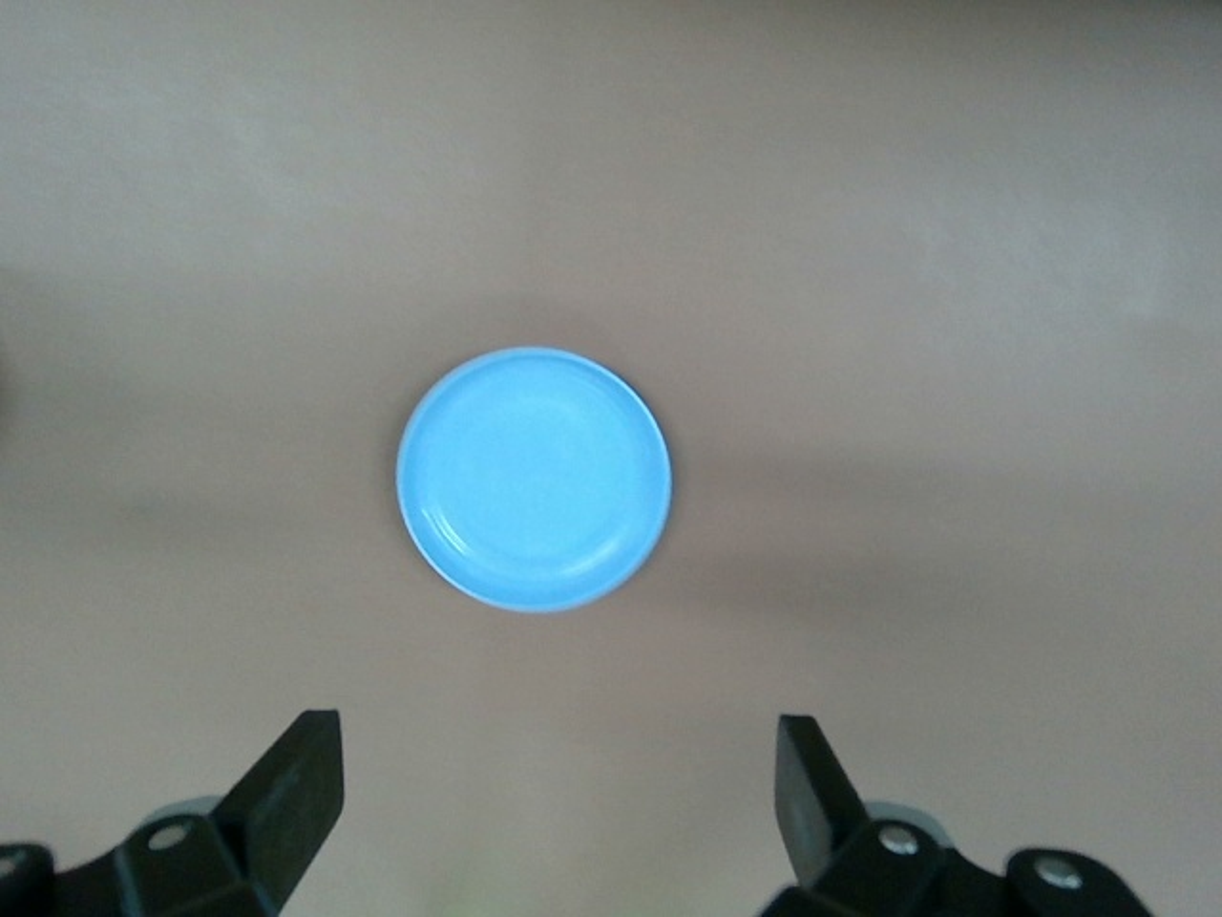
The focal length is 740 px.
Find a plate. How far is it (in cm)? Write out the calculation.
Location: (531, 472)
Endpoints: (398, 479), (671, 479)
Size in the image = 671 - 398 = 273 px
Actual size ≈ 20.2 cm
Depth = focal length · actual size / size in the image = 740 · 20.2 / 273 = 54.8 cm
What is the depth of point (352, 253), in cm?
52.5
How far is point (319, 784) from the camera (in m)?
0.14
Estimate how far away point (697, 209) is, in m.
0.53
